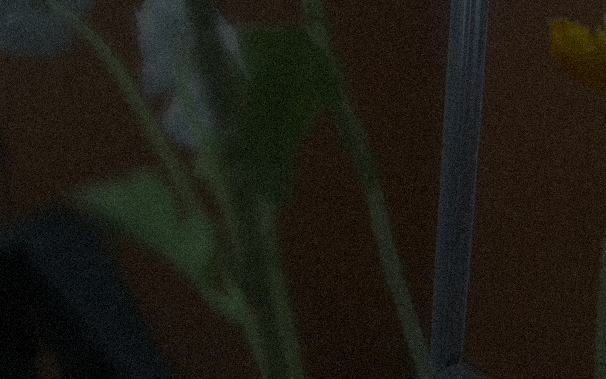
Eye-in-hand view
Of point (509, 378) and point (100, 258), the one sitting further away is point (509, 378).
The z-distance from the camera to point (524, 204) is 754 mm.
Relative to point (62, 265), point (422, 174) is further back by 677 mm.
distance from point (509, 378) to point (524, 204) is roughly 263 mm
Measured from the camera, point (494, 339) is 811 mm away.
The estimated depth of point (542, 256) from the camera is 730 mm.
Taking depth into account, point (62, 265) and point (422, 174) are 726 mm apart.
